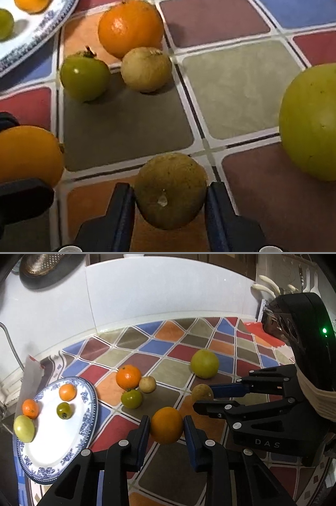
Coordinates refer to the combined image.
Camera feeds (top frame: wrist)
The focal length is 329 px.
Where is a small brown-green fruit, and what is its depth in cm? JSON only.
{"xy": [171, 190], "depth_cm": 10.8}
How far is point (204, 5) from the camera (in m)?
0.249
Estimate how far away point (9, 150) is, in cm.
11.6
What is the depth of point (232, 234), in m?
0.087
